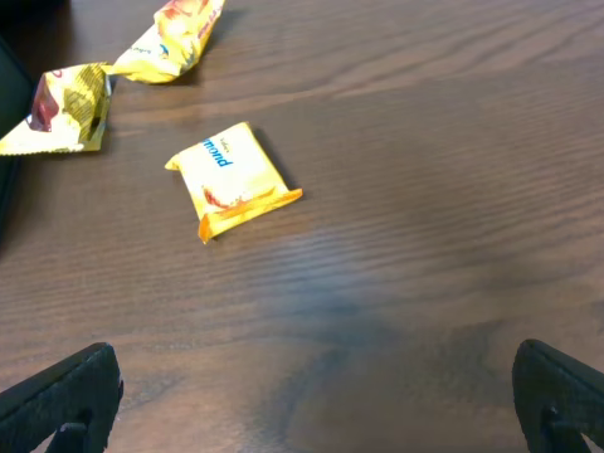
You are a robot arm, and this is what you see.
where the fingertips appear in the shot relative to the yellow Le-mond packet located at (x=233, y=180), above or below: below
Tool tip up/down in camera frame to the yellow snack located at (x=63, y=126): up
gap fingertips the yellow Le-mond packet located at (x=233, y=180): 15 centimetres
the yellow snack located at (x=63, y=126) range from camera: 26 centimetres
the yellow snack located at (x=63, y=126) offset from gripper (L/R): left: 16 centimetres
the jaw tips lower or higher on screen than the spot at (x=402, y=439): higher
